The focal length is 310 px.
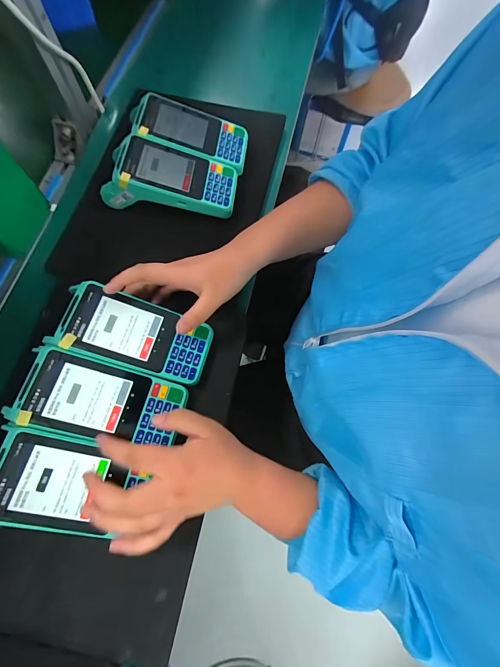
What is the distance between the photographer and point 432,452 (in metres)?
0.165

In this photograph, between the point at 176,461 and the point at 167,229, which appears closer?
the point at 176,461

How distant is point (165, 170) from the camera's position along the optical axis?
0.395m

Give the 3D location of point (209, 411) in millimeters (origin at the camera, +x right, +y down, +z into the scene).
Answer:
(-49, 94, 369)

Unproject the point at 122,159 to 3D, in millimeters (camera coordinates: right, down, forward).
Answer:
(-157, -213, 376)

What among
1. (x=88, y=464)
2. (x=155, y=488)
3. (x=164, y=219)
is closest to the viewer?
(x=155, y=488)

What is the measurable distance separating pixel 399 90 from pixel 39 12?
121.7 cm

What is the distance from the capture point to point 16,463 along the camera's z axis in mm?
265

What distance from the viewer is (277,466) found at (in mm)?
302

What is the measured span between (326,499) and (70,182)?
54.4 cm

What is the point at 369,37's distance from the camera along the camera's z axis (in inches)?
33.95

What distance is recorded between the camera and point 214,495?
270mm

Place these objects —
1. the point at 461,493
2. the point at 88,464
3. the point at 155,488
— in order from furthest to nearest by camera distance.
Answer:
the point at 88,464 → the point at 155,488 → the point at 461,493

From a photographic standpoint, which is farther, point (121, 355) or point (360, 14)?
point (360, 14)

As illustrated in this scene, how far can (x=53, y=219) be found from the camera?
444 mm

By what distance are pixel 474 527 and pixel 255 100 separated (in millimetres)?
1359

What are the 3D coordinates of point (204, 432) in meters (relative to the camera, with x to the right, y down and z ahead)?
(-0.042, 0.090, 0.277)

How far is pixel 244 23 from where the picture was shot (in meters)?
0.872

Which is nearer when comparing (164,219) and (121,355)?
(121,355)

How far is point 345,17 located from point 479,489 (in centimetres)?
116.1

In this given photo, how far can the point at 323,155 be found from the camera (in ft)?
5.366

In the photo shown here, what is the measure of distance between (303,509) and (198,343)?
0.640 feet

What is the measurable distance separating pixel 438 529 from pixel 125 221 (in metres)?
0.464
